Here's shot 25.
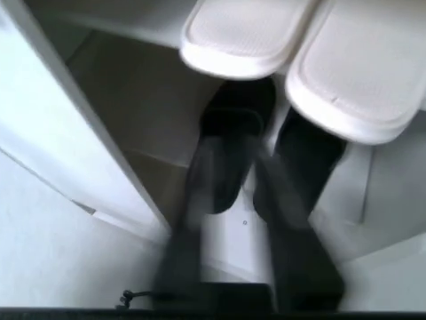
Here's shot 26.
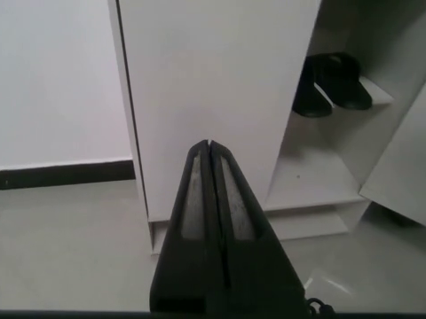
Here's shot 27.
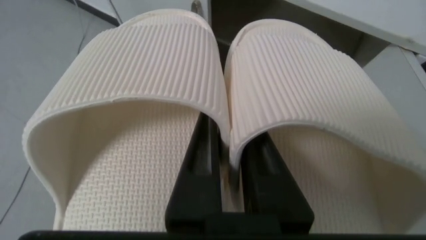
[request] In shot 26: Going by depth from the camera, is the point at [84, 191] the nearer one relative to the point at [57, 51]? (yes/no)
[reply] no
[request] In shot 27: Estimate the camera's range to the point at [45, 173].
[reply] Maybe 0.157 meters.
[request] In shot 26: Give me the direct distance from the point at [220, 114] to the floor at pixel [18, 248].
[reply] Roughly 0.610 meters in a straight line.
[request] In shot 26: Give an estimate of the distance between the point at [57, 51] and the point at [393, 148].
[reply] roughly 0.706 meters
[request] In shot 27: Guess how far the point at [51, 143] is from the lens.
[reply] Estimated at 0.157 meters.
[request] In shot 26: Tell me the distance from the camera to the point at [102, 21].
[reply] Its depth is about 0.570 meters.
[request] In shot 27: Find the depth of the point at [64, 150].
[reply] 0.168 meters from the camera.
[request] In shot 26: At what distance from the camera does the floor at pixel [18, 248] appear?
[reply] I'd say 0.666 meters.
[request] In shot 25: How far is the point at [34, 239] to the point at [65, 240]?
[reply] Approximately 0.089 meters.
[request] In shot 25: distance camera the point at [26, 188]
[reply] 0.848 meters or so.
